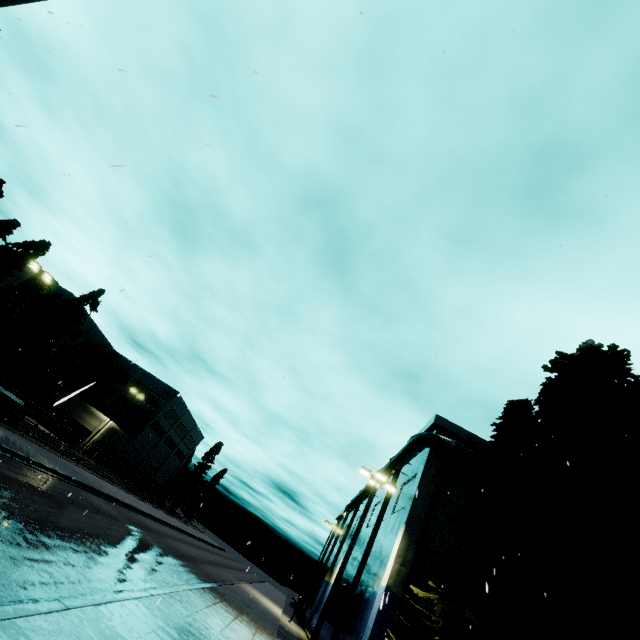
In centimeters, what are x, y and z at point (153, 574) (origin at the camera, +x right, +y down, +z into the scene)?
(-794, 1214, 1527)

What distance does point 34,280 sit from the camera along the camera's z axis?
1699 inches

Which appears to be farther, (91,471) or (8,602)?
(91,471)

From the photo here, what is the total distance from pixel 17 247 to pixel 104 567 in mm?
42772

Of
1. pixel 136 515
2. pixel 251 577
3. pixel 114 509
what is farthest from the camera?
pixel 251 577

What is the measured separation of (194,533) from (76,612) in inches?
2308

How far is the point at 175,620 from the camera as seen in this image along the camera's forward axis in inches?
419

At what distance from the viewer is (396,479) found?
3006 centimetres

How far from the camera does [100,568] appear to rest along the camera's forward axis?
37.0ft

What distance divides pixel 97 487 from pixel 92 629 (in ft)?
80.5

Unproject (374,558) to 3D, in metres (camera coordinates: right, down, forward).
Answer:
(4.13, 18.09, 24.27)

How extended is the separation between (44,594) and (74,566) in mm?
3126

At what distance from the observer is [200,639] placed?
10617 mm

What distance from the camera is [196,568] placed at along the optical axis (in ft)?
83.2

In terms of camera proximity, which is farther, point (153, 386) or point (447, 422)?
point (153, 386)

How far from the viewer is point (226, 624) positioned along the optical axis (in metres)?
14.6

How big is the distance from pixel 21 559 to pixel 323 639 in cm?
2988

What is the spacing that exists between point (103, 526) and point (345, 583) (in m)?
23.3

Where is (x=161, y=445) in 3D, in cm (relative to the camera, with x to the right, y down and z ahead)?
(-3043, 2410, 6144)

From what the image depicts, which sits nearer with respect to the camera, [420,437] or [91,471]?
[420,437]

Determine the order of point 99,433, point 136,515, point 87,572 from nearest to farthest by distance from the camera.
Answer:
point 87,572 < point 136,515 < point 99,433

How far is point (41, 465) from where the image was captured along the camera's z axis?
19.2 metres

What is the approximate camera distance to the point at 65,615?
655 centimetres
